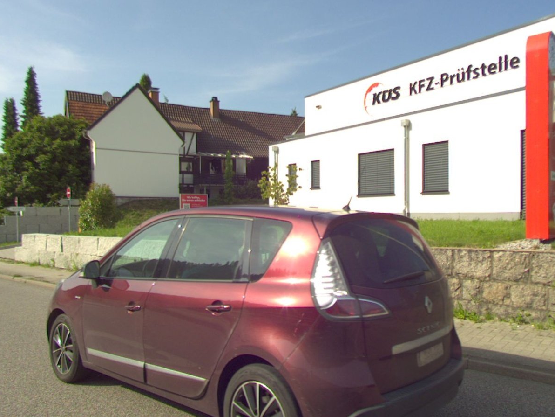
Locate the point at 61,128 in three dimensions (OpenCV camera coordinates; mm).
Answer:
(-14394, -5203, 31667)

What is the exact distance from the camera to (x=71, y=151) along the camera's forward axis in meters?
30.7

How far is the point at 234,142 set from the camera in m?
41.3

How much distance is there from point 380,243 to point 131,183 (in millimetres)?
31359

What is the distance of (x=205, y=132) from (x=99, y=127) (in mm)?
11474

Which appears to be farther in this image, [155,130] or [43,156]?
[155,130]

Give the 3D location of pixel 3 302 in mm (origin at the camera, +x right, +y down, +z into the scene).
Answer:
(-5731, 1907, 9926)

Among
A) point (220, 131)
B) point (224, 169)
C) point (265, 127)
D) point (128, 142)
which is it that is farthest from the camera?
point (265, 127)

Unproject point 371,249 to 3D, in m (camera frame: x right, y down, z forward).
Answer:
(0.49, 0.21, 2.37)

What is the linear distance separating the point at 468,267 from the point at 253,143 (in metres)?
40.4

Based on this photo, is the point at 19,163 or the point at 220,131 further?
the point at 220,131

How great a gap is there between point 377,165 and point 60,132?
23.7 meters

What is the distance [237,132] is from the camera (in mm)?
42413

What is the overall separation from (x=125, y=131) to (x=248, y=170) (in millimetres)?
12019

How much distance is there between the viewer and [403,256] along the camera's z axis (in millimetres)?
2258

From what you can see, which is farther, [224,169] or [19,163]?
[224,169]

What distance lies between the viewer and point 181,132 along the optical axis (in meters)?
37.2

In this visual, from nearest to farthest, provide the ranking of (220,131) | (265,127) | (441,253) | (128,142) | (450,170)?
(441,253)
(450,170)
(128,142)
(220,131)
(265,127)

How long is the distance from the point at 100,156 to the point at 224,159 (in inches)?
396

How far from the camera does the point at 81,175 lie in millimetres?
31436

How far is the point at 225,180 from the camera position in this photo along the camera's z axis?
34277mm

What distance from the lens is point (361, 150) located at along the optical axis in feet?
52.2

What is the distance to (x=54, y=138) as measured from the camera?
104 feet
